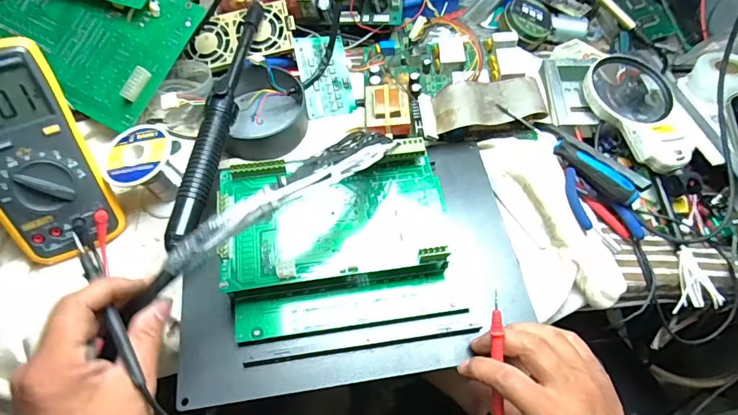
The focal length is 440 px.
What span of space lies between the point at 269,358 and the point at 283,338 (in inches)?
0.77

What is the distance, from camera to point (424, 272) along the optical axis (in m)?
0.400

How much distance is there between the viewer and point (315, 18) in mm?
543

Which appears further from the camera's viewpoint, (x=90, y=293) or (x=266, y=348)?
(x=266, y=348)

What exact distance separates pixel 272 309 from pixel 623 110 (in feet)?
1.354

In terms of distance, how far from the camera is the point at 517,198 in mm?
448

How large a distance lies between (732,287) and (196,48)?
2.040 feet

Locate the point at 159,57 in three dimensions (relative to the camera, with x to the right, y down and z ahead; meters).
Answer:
(-0.218, -0.156, 0.462)

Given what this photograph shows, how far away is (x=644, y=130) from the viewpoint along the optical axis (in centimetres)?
44.6

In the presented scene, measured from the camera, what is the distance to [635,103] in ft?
1.601

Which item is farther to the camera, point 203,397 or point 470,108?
point 470,108

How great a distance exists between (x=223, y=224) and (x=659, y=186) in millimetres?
425

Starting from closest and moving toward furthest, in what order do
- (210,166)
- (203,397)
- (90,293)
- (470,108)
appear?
(90,293)
(203,397)
(210,166)
(470,108)

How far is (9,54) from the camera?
33.4 cm

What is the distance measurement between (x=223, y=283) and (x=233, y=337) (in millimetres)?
48

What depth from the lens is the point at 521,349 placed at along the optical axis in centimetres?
33.5

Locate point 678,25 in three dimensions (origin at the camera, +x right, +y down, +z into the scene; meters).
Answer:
(0.402, -0.237, 0.575)

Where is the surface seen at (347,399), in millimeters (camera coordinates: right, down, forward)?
(-44, 405, 929)

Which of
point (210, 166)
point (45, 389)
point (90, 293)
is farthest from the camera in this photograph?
point (210, 166)

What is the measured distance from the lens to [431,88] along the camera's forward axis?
20.64 inches

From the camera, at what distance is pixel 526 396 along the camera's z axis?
1.020ft

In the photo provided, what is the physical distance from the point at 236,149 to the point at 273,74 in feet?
0.309
